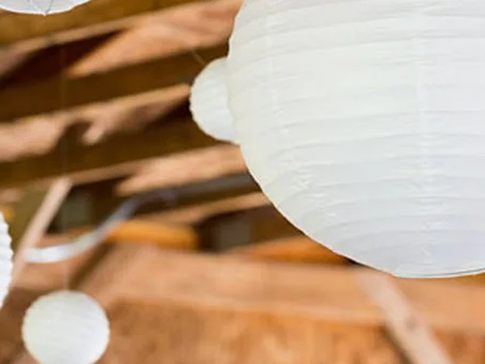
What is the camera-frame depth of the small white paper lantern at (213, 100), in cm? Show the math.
Opposite edges: (215, 59), (226, 142)
True span across the line of sight ≈ 20.7 cm
Apparent span = √((226 - 215)² + (142 - 59)²) = 84 px
Focal length ≈ 3150 px
Distance from the camera = focal length · true span / apparent span = 3150 · 20.7 / 84 = 776.2 cm
